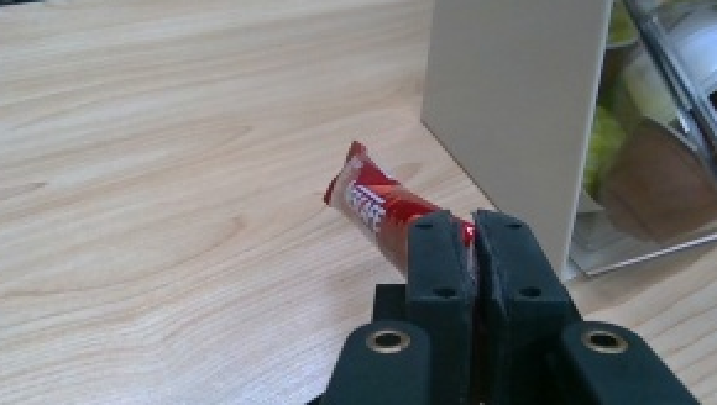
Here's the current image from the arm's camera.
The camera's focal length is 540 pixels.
checking depth order, the point at (569, 53) or the point at (107, 137) nearer the camera?
Answer: the point at (569, 53)
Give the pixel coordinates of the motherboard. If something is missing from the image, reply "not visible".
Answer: not visible
In this picture, how far from the camera is the red coffee stick sachet? If something is missing from the image, reply "not visible".
Answer: 153 millimeters
At what distance from the camera does the point at (552, 203) appear?
Answer: 214 millimeters
